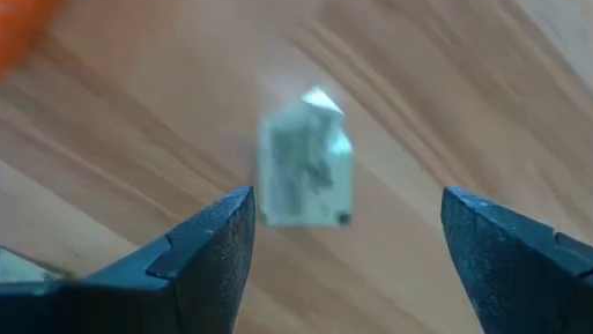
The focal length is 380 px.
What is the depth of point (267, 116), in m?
0.136
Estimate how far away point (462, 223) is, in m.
0.093
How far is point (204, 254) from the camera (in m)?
0.070
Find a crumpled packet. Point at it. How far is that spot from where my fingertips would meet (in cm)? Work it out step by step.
Where the fingertips would meet: pixel (354, 201), depth: about 10.9 cm
Crumpled packet: pixel (306, 163), depth: about 14.3 cm
Forward = object depth - fingertip depth = 14.3 - 10.9 = 3.4 cm
Right of the fingertips: about -1.5 cm
Down from the fingertips: about -0.8 cm
Straight-line distance = sqrt(forward^2 + right^2 + down^2) = sqrt(3.4^2 + (-1.5)^2 + (-0.8)^2) = 3.8 cm
